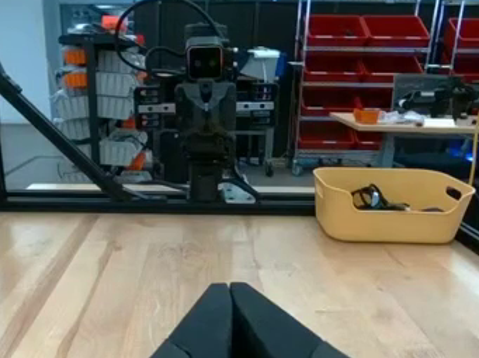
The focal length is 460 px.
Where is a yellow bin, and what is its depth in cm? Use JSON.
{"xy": [422, 187], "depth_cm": 69.8}
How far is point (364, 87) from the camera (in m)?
4.137
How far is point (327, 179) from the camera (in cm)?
71.1
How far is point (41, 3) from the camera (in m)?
4.580
